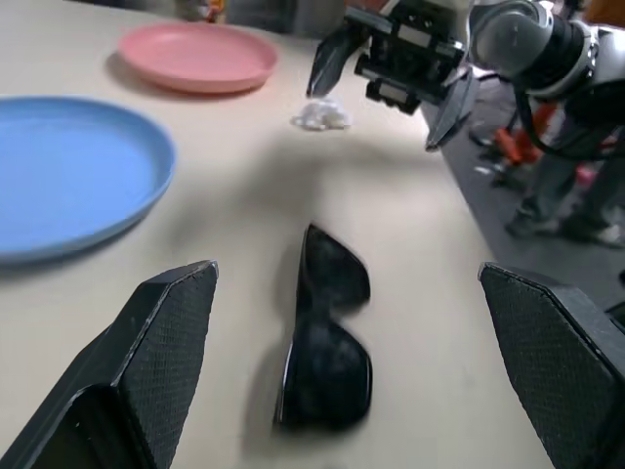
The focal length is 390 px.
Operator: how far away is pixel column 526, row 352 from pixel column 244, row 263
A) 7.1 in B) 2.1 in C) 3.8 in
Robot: A) 7.1 in
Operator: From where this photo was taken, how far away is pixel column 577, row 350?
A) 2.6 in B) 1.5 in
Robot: A) 2.6 in
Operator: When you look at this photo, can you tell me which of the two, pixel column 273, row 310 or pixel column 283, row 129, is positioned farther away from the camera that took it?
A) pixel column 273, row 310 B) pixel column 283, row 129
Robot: B) pixel column 283, row 129
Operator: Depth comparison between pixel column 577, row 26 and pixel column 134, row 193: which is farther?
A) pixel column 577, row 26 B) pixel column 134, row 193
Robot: A) pixel column 577, row 26
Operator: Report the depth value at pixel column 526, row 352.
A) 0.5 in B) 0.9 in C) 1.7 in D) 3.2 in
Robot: D) 3.2 in
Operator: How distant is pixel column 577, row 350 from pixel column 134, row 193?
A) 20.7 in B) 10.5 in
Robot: B) 10.5 in
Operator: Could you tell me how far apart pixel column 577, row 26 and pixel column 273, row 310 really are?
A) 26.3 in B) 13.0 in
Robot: B) 13.0 in
